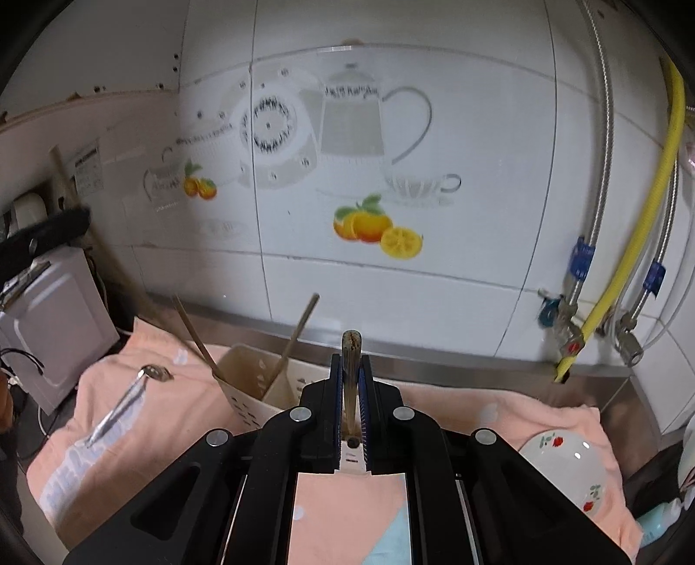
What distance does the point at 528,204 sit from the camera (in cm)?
22.1

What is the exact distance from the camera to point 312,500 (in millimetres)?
265

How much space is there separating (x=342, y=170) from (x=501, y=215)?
0.566 ft

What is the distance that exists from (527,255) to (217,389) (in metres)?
0.497

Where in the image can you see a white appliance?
[52, 321]

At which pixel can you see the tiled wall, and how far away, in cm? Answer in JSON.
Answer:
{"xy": [391, 282], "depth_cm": 31.2}

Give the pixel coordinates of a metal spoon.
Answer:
[126,400]

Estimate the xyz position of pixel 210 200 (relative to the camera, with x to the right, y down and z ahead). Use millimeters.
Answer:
(-184, -128, 311)

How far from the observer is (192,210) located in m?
0.325

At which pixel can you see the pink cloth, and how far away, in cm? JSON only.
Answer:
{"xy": [165, 417], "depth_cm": 33.7}

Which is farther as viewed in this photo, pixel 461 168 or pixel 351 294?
pixel 351 294

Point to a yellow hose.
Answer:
(643,226)

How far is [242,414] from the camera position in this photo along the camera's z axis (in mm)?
294

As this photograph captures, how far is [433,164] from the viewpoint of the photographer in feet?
0.756

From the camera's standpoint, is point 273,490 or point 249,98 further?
point 249,98

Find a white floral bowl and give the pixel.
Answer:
(565,465)

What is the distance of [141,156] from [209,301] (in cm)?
28.3

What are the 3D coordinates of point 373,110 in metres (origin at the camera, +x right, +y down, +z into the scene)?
(0.026, -0.181, 0.215)

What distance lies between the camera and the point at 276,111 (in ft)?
0.767

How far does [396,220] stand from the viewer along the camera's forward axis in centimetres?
27.2

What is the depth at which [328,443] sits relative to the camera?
0.228 ft

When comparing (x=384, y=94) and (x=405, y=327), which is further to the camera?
(x=405, y=327)

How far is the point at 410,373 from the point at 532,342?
180mm
